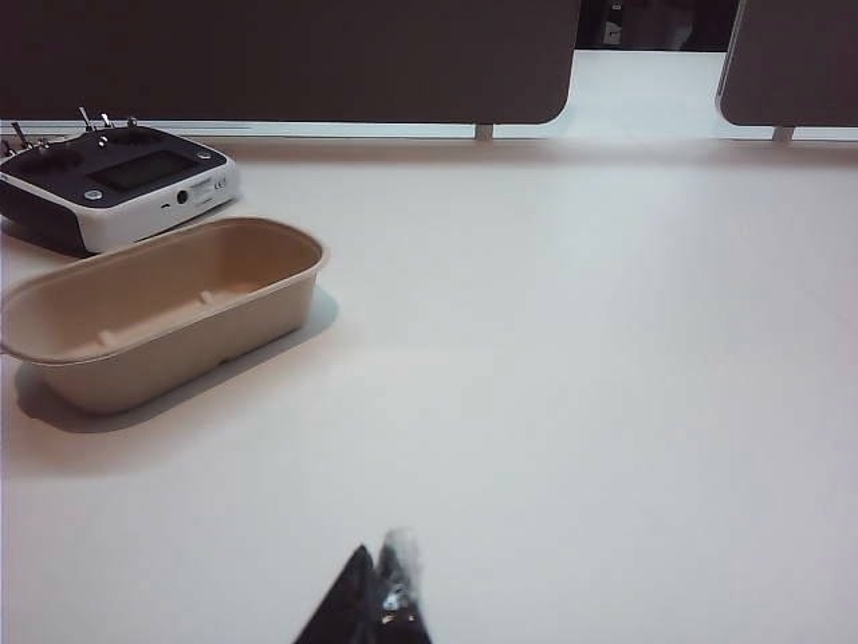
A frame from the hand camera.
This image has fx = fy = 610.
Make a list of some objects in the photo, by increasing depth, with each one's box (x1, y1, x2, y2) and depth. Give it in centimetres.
- white black remote controller: [0, 109, 239, 252], 49.3 cm
- dark desk divider panel: [0, 0, 579, 123], 71.7 cm
- dark desk divider panel: [719, 0, 858, 127], 74.5 cm

